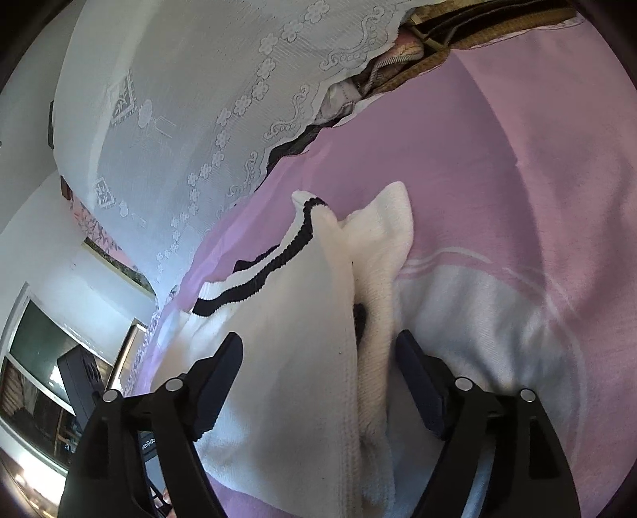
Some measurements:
how about pixel x=337, y=85, is it farther than 7 in from the camera
True or false?

True

What's the depth to pixel x=199, y=350?

Roughly 9.7 in

does pixel x=204, y=413 exceed 1 in in distance from the camera
True or false?

True

What's the depth of pixel x=236, y=90 in this frame?

Roughly 16.2 in

please estimate depth for pixel x=367, y=91

Roughly 14.9 in

Compute the depth of pixel x=340, y=197 in camera coordinates.

Roughly 9.0 in

Give me the depth of pixel x=273, y=295.

Roughly 7.3 in

